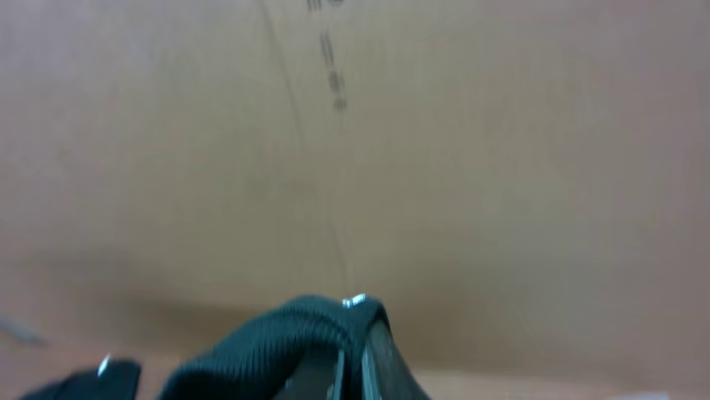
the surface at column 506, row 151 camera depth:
390 mm
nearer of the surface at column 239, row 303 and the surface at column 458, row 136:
The surface at column 458, row 136
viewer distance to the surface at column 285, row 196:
466 mm
